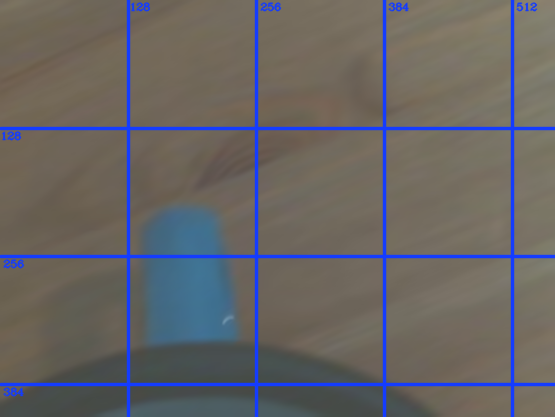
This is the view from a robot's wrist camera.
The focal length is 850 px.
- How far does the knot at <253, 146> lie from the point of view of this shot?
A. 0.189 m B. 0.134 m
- A
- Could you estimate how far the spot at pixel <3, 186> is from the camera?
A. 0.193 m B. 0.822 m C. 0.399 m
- A
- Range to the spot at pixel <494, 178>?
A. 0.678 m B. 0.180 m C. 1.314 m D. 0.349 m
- B
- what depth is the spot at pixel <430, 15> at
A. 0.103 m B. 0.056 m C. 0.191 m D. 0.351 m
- C
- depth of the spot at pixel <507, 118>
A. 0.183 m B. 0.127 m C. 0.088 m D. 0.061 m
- A
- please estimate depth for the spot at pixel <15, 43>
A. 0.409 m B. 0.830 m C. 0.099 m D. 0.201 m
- D
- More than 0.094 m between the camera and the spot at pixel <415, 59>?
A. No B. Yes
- B
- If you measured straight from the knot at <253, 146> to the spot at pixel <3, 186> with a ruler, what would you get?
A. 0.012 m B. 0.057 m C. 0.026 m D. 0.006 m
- B
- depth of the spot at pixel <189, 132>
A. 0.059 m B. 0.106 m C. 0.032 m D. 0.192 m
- D
